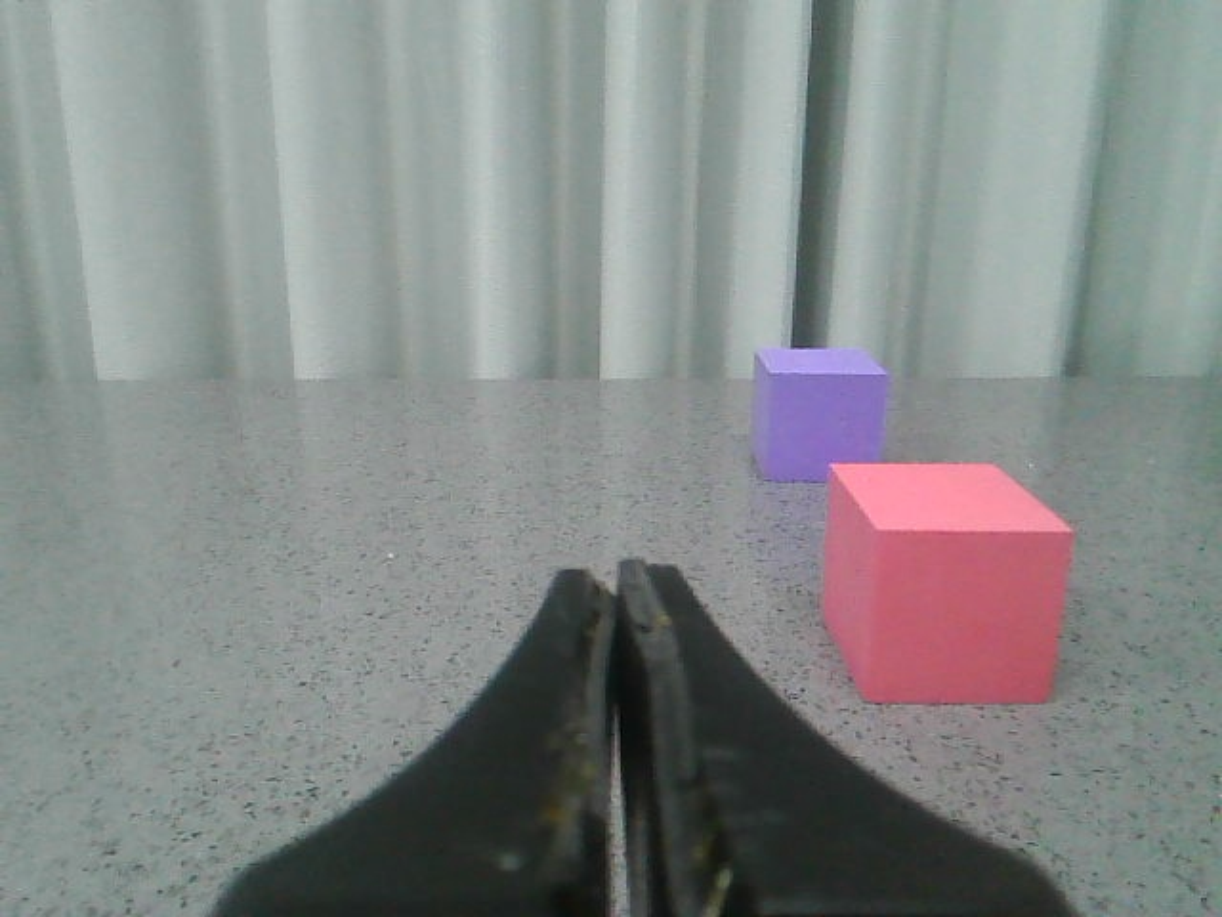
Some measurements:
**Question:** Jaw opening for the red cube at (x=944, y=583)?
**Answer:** about 0.082 m

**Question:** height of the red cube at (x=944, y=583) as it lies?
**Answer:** about 0.061 m

